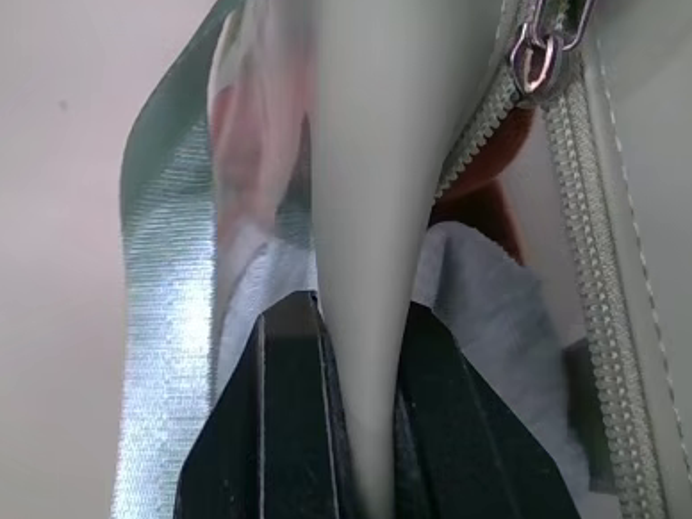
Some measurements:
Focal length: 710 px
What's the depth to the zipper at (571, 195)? The zipper at (571, 195) sits about 9cm away.
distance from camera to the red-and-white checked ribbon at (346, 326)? I can't spot any red-and-white checked ribbon.
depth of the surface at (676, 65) The camera is 9cm from the surface at (676, 65).
